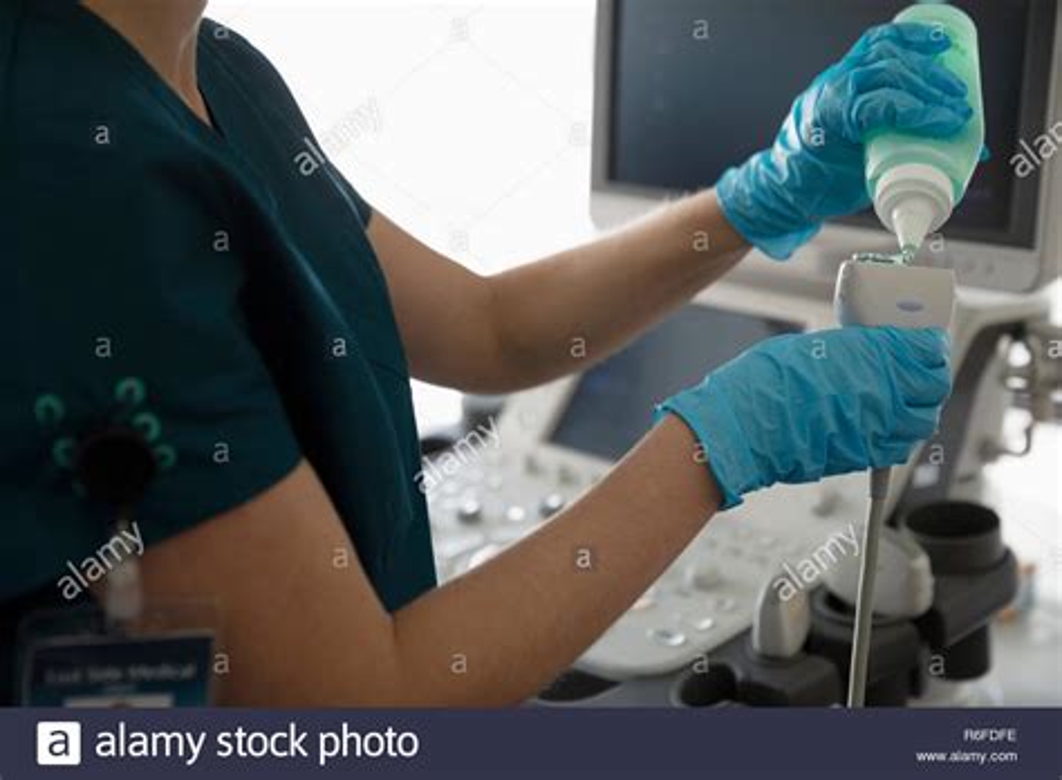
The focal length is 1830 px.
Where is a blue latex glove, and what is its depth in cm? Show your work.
Position in the image: (818, 406)
Edges: (657, 418), (951, 373)
Apparent span = √((951 - 657)² + (418 - 373)²) = 297 px
Actual span ≈ 17.6 cm
Depth = focal length · actual span / apparent span = 1830 · 17.6 / 297 = 108.4 cm
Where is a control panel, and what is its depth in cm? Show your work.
Position in the image: (684, 586)
Edges: (433, 523), (854, 550)
Apparent span = √((854 - 433)² + (550 - 523)²) = 422 px
Actual span ≈ 33.7 cm
Depth = focal length · actual span / apparent span = 1830 · 33.7 / 422 = 146.1 cm
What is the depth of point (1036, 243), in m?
1.370
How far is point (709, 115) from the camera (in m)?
1.549
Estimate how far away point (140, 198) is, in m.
0.926
